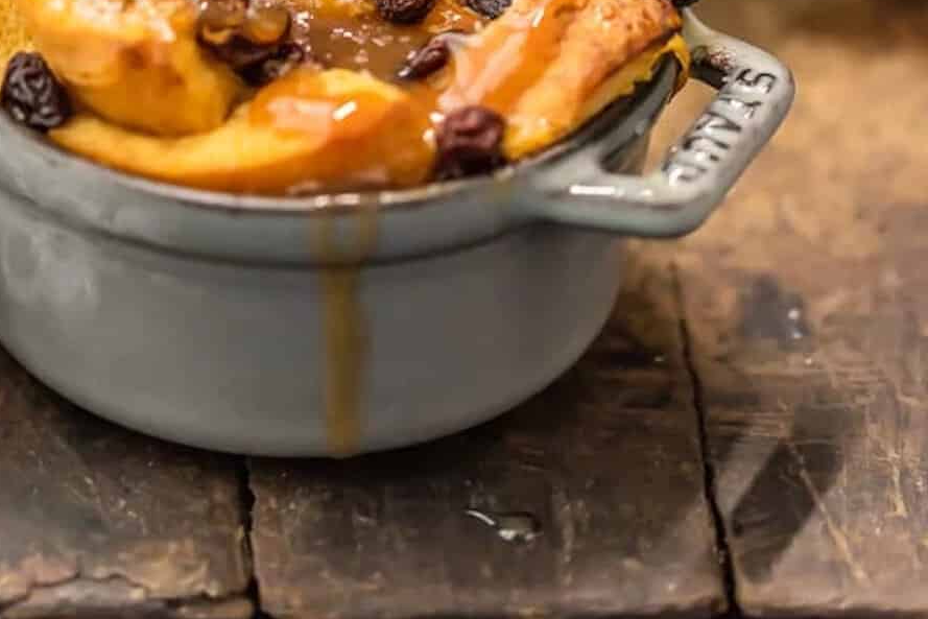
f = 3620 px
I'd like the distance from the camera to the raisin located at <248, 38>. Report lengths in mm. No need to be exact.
503

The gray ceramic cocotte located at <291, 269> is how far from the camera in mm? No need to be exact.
497

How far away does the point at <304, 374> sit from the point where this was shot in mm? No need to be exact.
509

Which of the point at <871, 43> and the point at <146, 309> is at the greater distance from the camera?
point at <871, 43>

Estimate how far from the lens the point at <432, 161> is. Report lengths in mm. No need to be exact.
498

